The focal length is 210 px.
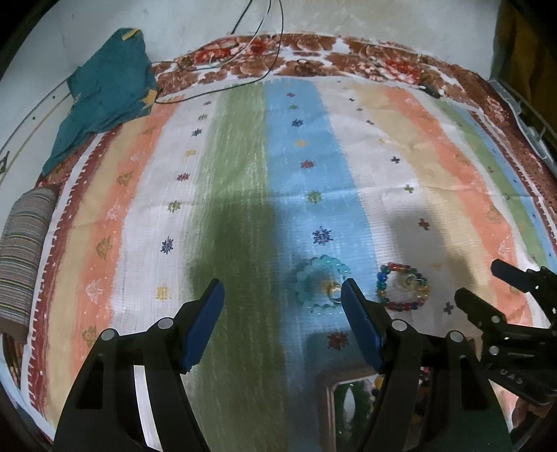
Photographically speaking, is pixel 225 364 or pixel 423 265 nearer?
pixel 225 364

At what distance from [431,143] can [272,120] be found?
1.051 ft

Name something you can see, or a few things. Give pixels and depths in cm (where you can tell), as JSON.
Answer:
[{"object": "light blue bead bracelet", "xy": [315, 282]}, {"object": "multicoloured bead bracelet", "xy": [404, 286]}, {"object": "striped cloth", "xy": [226, 167], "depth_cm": 29.9}, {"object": "teal cloth", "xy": [108, 90]}, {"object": "striped roll", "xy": [24, 250]}, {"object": "clear box", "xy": [334, 407]}]

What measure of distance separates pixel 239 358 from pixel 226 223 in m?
0.154

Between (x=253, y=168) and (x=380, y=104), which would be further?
(x=380, y=104)

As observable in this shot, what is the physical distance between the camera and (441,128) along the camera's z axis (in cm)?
36.3

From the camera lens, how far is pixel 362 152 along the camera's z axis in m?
0.305

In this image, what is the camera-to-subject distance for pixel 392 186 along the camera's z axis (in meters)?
0.269

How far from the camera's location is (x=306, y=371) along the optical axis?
168 millimetres

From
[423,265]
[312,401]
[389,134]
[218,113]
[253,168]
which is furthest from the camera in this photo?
[218,113]

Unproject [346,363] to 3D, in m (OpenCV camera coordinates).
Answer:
(0.062, 0.131, 0.172)

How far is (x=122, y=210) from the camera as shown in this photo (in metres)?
0.266

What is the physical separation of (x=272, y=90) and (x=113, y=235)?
0.442 metres

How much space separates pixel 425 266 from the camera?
211 millimetres

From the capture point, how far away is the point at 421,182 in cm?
27.2

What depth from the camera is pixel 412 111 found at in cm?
38.8

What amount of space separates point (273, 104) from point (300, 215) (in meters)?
0.277

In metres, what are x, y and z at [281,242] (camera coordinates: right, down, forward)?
(-0.001, 0.015, 0.239)
